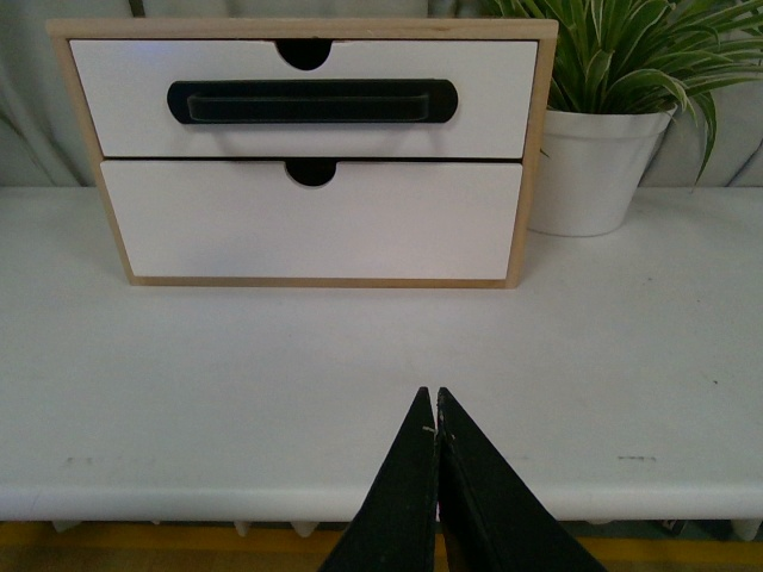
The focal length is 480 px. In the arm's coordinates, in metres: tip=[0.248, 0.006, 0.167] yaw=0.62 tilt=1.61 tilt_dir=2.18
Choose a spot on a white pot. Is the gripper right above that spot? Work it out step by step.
White pot: at (597, 155)
Spot straight below the gripper: below the image
Offset right in the image ≈ 0.202 m
Offset up in the image ≈ 0.390 m
Image right, in the arm's axes = (cos(yaw), sin(yaw)) = (cos(0.62), sin(0.62)) = (0.814, 0.581)
Image up, in the arm's axes = (-sin(yaw), cos(yaw)) = (-0.581, 0.814)
Move = offset right · image right + offset up · image up = 0.202 · (0.814, 0.581) + 0.390 · (-0.581, 0.814) = (-0.062, 0.435) m
Target = tip + move = (0.248, 0.006) + (-0.062, 0.435) = (0.186, 0.441) m
Length of the move = √((-0.062)² + 0.435²) = 0.439 m
Lined up (within 0.02 m)? 0.439 ≥ 0.02, so no
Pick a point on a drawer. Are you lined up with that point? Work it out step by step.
Drawer: at (394, 219)
Spot straight below the gripper: below the image
Offset right in the image ≈ 0.001 m
Offset up in the image ≈ 0.287 m
Image right, in the arm's axes = (cos(yaw), sin(yaw)) = (cos(0.62), sin(0.62)) = (0.814, 0.581)
Image up, in the arm's axes = (-sin(yaw), cos(yaw)) = (-0.581, 0.814)
Move = offset right · image right + offset up · image up = 0.001 · (0.814, 0.581) + 0.287 · (-0.581, 0.814) = (-0.166, 0.234) m
Target = tip + move = (0.248, 0.006) + (-0.166, 0.234) = (0.082, 0.240) m
Length of the move = √((-0.166)² + 0.234²) = 0.287 m
Lined up (within 0.02 m)? 0.287 ≥ 0.02, so no
